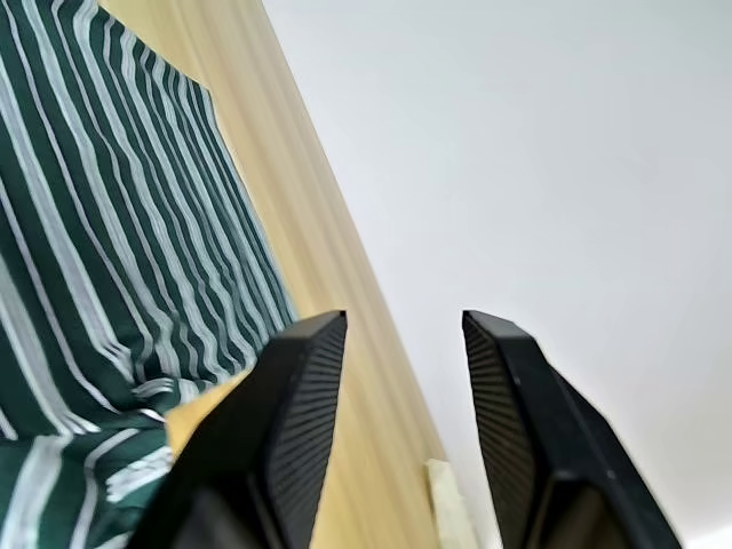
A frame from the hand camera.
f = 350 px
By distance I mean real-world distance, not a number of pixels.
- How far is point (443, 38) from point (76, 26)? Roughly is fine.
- 56 centimeters
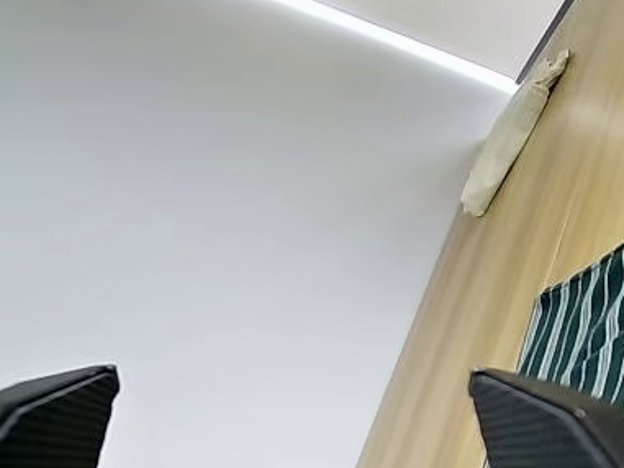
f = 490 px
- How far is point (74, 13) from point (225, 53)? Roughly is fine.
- 27 centimeters
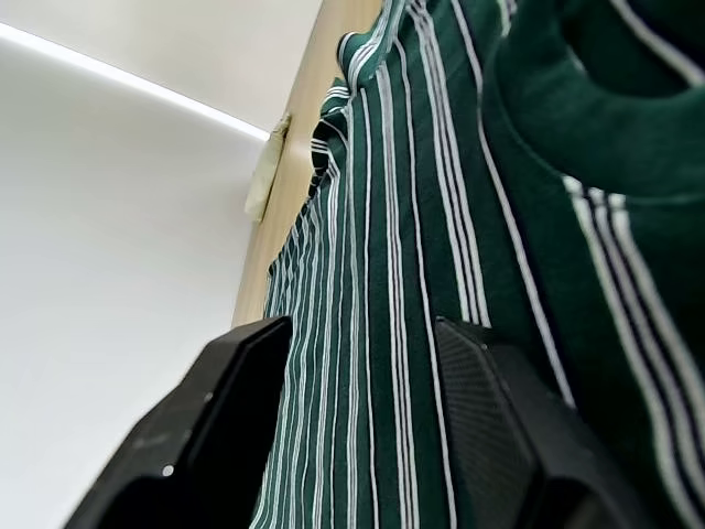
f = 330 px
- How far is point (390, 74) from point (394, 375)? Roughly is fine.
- 17 centimeters
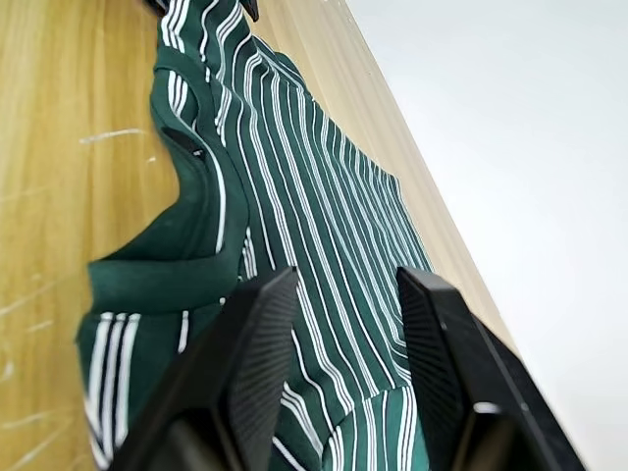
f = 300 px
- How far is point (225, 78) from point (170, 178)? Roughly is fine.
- 12 centimeters
